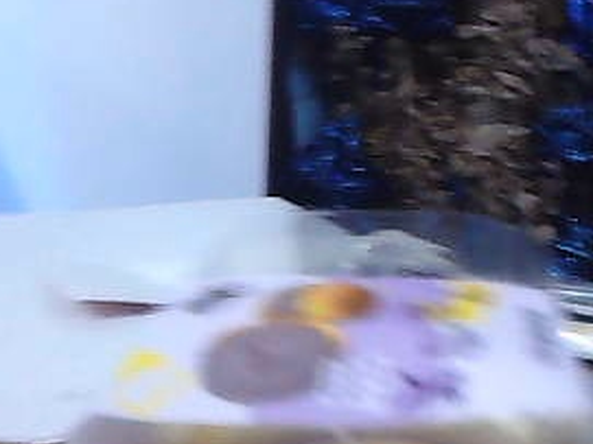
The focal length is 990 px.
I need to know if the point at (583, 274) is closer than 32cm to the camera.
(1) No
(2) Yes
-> (1)
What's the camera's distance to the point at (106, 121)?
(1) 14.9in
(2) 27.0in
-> (2)
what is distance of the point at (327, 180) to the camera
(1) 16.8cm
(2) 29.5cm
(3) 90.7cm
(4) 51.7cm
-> (4)
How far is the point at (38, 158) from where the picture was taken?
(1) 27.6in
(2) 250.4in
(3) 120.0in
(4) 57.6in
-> (1)
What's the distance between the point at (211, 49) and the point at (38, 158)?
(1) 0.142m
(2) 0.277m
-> (1)
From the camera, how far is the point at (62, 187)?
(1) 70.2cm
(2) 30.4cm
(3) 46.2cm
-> (1)
